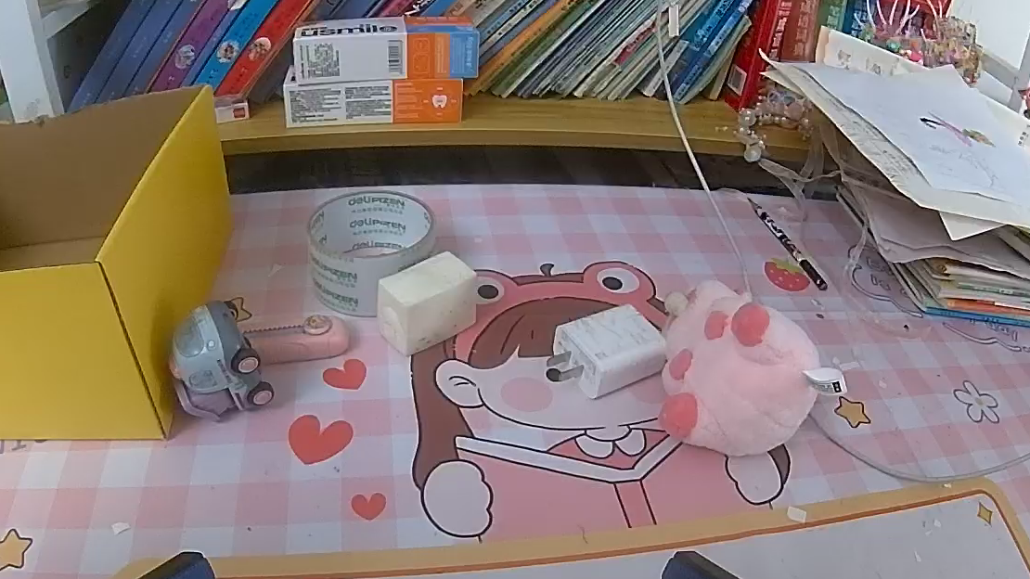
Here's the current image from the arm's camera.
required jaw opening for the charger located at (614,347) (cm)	4.6
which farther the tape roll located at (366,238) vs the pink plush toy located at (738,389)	tape roll
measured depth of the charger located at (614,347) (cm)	37.6
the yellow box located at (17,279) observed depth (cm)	27.4
